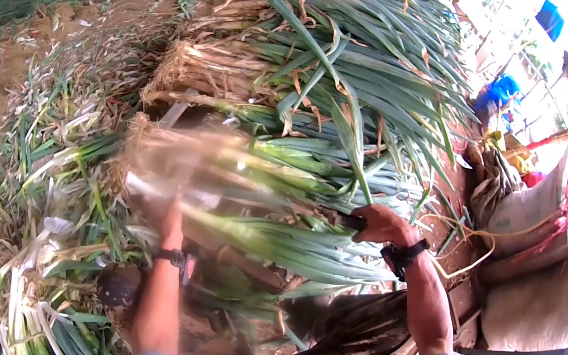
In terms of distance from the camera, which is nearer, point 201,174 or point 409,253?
point 409,253

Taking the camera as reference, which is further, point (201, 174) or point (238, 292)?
point (238, 292)

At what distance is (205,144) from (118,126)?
60.4cm

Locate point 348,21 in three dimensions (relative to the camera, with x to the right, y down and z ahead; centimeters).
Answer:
(19.1, -41.6, 55.2)

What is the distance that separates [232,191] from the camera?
607 millimetres

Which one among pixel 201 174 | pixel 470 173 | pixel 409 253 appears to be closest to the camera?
pixel 409 253

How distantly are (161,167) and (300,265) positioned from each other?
43.7 cm

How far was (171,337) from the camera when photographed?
30.7cm

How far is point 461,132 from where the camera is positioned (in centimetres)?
131.2

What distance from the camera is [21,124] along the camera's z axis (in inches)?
28.66

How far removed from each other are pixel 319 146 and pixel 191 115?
74.9cm

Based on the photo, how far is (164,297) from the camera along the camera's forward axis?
35.4 cm

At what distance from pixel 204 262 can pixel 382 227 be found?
0.587m

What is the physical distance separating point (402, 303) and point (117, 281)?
52.7 cm

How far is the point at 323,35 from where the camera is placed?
60.6 cm

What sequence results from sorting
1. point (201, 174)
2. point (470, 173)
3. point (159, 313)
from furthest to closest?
point (470, 173)
point (201, 174)
point (159, 313)

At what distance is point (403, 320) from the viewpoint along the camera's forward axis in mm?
378

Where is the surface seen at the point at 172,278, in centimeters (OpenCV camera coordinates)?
(-19.7, 18.5, 38.5)

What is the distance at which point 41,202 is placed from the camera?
0.691 m

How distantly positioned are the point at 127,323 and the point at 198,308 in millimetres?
358

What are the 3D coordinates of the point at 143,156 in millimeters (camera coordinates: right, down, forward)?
(-376, -61, 587)

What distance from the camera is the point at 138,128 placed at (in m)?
0.571

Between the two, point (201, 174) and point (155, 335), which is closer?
point (155, 335)
